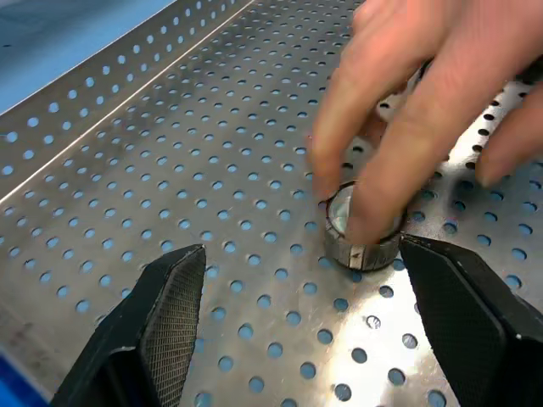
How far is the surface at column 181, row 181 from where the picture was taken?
202 mm.
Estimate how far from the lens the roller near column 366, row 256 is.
154 mm.
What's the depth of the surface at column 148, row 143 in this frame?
226 mm.
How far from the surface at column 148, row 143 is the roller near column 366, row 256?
161 mm.
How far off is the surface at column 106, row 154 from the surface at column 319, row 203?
149 mm.
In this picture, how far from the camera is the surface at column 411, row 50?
115 mm.
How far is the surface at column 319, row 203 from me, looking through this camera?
187 mm.
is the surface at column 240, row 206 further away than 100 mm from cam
Yes.
